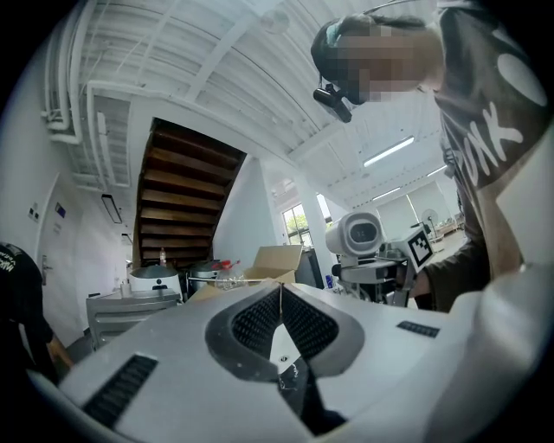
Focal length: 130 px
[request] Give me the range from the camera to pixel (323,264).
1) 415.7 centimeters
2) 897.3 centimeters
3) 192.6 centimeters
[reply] 3
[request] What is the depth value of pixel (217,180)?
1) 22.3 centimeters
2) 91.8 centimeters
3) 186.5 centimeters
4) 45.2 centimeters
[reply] 3
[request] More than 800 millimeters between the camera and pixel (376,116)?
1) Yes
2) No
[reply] 1
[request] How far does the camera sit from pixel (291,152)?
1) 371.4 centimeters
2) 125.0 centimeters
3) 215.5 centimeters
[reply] 3
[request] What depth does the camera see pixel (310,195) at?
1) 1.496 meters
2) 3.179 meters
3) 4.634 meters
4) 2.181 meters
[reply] 4
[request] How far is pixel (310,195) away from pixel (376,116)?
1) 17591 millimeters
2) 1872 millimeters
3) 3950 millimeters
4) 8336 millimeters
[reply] 2
